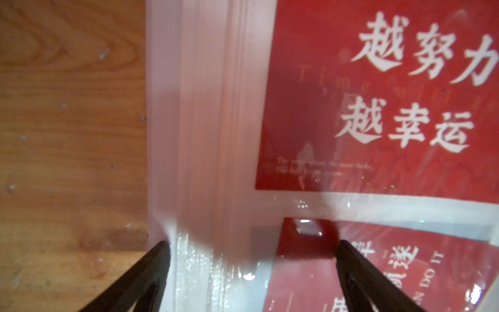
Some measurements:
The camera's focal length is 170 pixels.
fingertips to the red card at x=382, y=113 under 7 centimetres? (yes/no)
no
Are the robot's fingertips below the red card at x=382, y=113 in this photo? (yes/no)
yes
